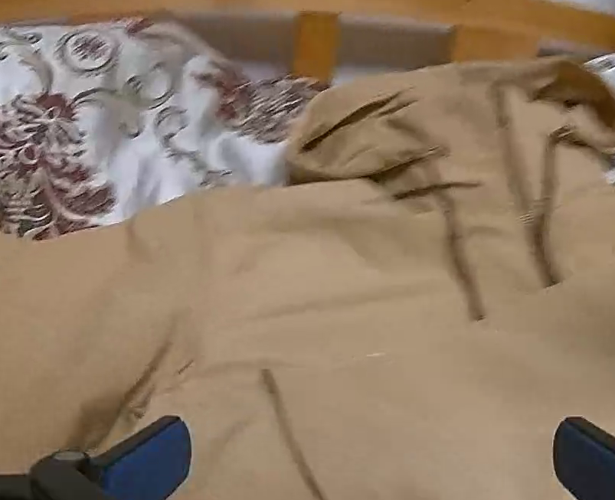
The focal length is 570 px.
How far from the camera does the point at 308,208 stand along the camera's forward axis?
405 mm

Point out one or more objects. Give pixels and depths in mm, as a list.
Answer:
- tan hooded jacket (368, 290): 366 mm

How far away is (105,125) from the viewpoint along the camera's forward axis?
46.9 cm

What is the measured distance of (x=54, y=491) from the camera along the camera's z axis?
80 mm

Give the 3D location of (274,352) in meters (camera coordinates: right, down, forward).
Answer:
(-0.018, 0.055, 0.303)

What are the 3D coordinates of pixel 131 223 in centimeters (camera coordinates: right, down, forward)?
(-12.7, -2.0, 39.7)

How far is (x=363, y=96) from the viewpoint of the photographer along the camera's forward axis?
0.466m

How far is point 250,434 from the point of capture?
0.247m

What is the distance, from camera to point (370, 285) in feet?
1.212

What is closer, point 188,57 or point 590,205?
point 590,205

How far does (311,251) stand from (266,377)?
0.123 metres

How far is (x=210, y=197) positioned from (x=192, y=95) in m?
0.174

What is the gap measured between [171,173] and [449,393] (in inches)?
11.55

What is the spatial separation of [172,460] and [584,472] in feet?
0.313

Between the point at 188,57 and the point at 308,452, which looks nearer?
the point at 308,452

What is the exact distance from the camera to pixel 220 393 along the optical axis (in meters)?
0.267

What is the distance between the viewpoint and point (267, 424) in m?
0.255

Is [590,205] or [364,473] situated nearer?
[364,473]
